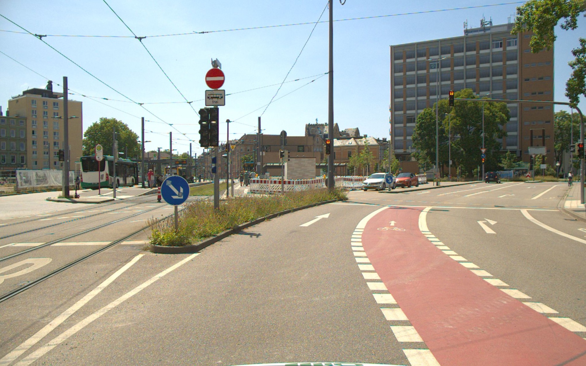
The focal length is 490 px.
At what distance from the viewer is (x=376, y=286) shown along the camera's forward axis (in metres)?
7.03

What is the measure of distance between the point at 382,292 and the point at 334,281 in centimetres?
84

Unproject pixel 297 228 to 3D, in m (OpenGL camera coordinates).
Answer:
(-0.02, -1.33, -14.08)

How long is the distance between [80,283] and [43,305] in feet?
4.07

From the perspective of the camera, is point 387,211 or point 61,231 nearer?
point 61,231

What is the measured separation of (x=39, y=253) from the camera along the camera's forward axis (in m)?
9.86

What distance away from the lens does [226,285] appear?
22.5 ft

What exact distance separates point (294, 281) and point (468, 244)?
5.68 metres

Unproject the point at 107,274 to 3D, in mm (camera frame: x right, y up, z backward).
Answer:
(-2907, -1379, -7534)

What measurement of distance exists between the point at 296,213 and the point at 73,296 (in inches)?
524

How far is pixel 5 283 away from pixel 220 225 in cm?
585

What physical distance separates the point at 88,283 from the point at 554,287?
21.8 feet

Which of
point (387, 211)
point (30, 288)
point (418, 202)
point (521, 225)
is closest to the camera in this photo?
point (30, 288)

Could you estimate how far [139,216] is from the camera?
1901cm

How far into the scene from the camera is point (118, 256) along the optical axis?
9282 millimetres

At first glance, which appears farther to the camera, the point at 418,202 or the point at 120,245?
the point at 418,202

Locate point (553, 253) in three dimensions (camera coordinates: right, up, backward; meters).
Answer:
(5.29, -1.45, -10.21)

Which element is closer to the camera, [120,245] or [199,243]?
[199,243]

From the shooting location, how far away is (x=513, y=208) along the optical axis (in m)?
22.9

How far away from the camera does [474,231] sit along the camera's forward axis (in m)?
14.1

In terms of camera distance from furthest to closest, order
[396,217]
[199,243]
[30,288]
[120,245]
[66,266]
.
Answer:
[396,217], [120,245], [199,243], [66,266], [30,288]

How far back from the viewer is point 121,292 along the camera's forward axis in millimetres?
6499

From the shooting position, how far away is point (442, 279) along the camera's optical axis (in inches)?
293
